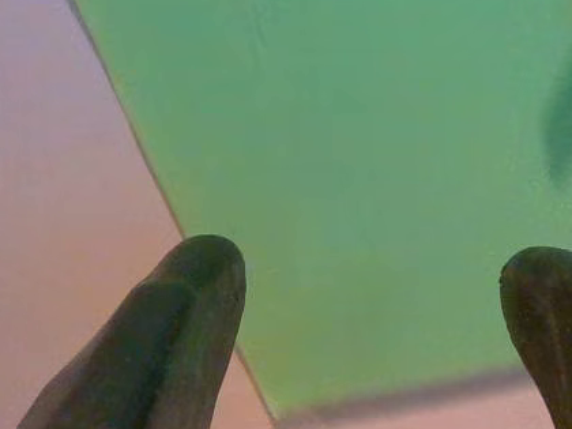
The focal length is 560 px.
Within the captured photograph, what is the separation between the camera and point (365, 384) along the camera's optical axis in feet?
0.898

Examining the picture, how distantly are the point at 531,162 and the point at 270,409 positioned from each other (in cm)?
18.7

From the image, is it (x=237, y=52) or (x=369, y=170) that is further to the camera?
(x=369, y=170)

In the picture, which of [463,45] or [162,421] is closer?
[162,421]

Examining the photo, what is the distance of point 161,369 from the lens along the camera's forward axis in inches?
2.54

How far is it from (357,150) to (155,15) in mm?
72

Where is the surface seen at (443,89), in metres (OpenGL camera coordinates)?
(0.049, 0.039, -0.168)

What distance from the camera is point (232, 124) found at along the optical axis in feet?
0.561

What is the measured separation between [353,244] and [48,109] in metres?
0.110

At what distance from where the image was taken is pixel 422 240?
0.687ft

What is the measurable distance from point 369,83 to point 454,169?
0.047 m

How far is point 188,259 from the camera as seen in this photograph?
0.285ft

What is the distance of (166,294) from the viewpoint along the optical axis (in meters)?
0.075

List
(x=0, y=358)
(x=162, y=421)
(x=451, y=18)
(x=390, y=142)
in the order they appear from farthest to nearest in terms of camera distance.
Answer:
(x=0, y=358)
(x=390, y=142)
(x=451, y=18)
(x=162, y=421)

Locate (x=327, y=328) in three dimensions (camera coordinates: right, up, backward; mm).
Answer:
(18, -50, -240)

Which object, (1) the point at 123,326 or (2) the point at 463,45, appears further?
(2) the point at 463,45

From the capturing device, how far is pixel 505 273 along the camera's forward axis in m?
0.098

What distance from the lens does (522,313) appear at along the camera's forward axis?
0.300ft

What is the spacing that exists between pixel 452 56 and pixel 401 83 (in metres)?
0.017

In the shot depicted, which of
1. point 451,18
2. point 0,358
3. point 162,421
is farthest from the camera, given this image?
point 0,358

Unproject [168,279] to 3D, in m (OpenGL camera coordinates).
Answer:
(-0.016, -0.009, -0.079)

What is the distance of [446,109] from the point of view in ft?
0.566

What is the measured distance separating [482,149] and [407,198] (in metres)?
0.031
